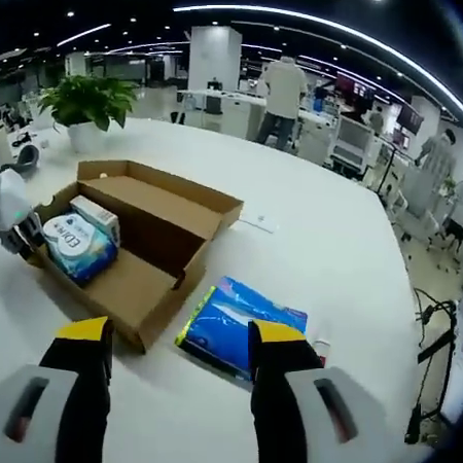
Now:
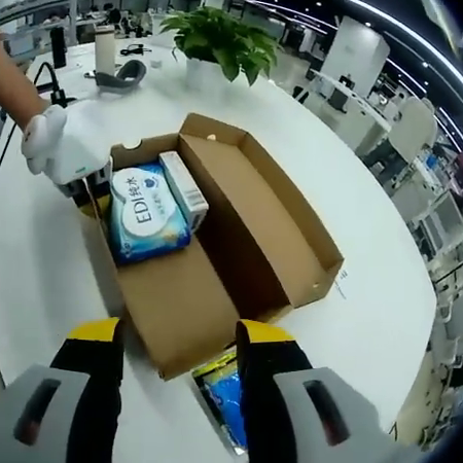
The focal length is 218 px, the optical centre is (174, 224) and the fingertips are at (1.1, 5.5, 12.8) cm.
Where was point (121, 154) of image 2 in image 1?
[43, 211]
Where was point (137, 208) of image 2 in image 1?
[67, 239]
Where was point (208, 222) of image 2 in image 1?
[126, 232]
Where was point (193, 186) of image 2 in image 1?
[101, 210]
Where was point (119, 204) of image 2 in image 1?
[54, 244]
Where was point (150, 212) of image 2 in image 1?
[77, 237]
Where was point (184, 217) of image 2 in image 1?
[103, 232]
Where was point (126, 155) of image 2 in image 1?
[46, 211]
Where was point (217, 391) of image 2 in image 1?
[196, 334]
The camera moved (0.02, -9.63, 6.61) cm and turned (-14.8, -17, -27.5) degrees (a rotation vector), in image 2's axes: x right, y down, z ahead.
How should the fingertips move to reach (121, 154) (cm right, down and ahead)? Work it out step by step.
Match in image 1: (43, 211)
Lens distortion: too large to triangulate
Depth ≈ 30.4 cm
Right of the camera ≈ -7.8 cm
Down from the camera ≈ -10.4 cm
From the fingertips = (right, down, depth) - fingertips = (-7.8, -10.4, 30.4) - (1.1, 5.5, 12.8) = (-8.9, -15.9, 17.6) cm
Between the fingers? no
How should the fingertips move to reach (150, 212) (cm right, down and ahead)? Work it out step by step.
Match in image 1: (77, 237)
Lens distortion: small
With the camera's turn undone = (77, 237) rotated by (14.8, 17, 27.5) degrees = (161, 153)
Shift in y = 153 - 212 = -59 px
Pixels from centre = 153 - 224 = -71 px
Depth = (focal length * move down - pixels from centre * move ahead) / shift = (218 * (-9.63) - (-71) * 6.61) / (-59) = (-2099.34 - (-469.31)) / (-59) = -1630.03 / (-59) = 27.6 cm
Right of the camera = (x - centre x) * depth / focal length = (150 - 174) * 27.6 / 218 = -3.0 cm
Down from the camera = (y - centre y) * depth / focal length = (212 - 224) * 27.6 / 218 = -1.5 cm
From the fingertips = (right, down, depth) - fingertips = (-3.0, -1.5, 27.6) - (1.1, 5.5, 12.8) = (-4.1, -7.0, 14.8) cm
Between the fingers? no
